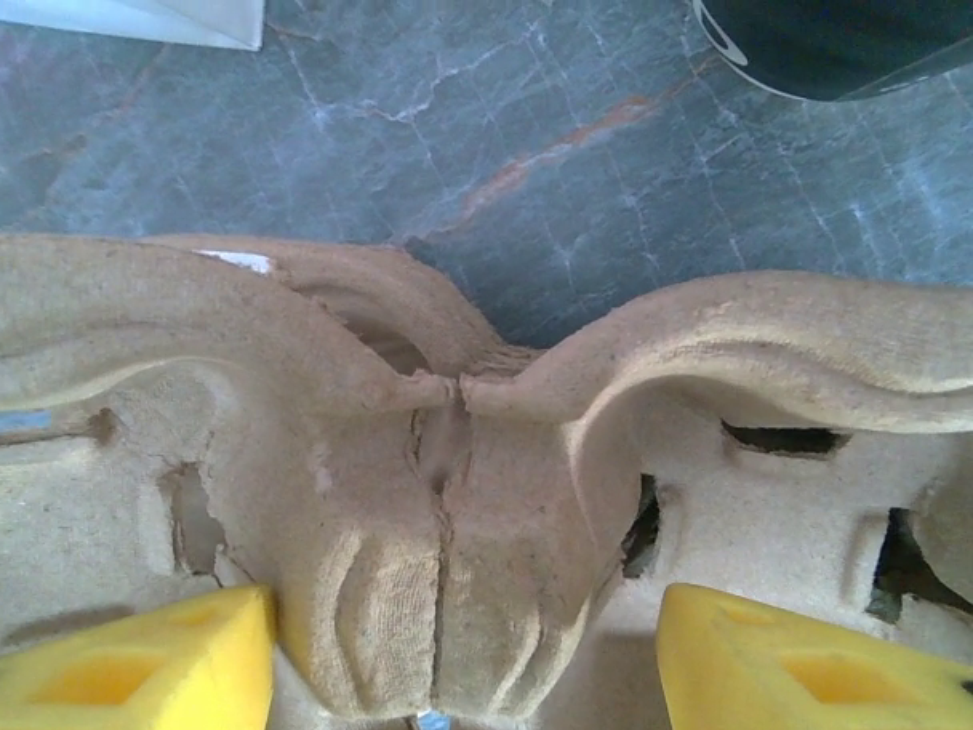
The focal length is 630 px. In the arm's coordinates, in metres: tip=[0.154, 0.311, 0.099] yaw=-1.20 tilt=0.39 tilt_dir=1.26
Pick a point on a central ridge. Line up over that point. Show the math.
Central ridge: at (453, 513)
Going straight down, the gripper lands at: (469, 614)
Offset right in the image ≈ 0.002 m
Offset up in the image ≈ 0.022 m
Image right, in the arm's axes = (cos(yaw), sin(yaw)) = (cos(-1.20), sin(-1.20)) = (0.362, -0.932)
Image up, in the arm's axes = (-sin(yaw), cos(yaw)) = (0.932, 0.362)
Move = offset right · image right + offset up · image up = 0.002 · (0.362, -0.932) + 0.022 · (0.932, 0.362) = (0.021, 0.006) m
New position = tip + move = (0.154, 0.311) + (0.021, 0.006) = (0.175, 0.317) m
Length of the move = √(0.021² + 0.006²) = 0.022 m
Lined up before the move (within 0.02 m)? 0.022 ≥ 0.02, so no
